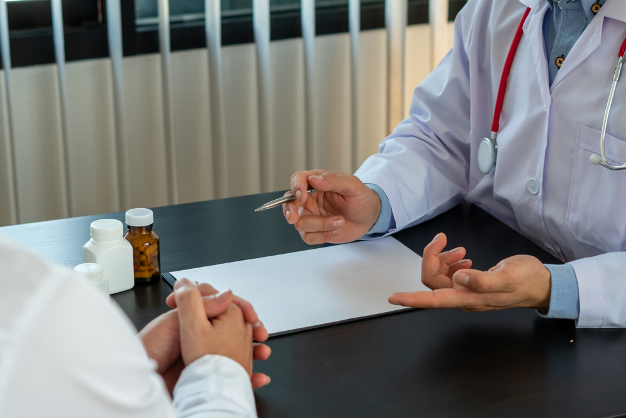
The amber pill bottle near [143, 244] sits 105.1 centimeters from the camera.
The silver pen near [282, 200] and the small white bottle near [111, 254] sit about 23.6 centimeters from each other.
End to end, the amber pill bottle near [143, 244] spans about 8.4 centimeters.
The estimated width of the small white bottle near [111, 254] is 5.5 centimeters.
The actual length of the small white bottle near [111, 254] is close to 8.1 centimeters.
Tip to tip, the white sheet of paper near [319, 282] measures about 28.1 centimeters.
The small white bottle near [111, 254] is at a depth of 101.5 centimeters.
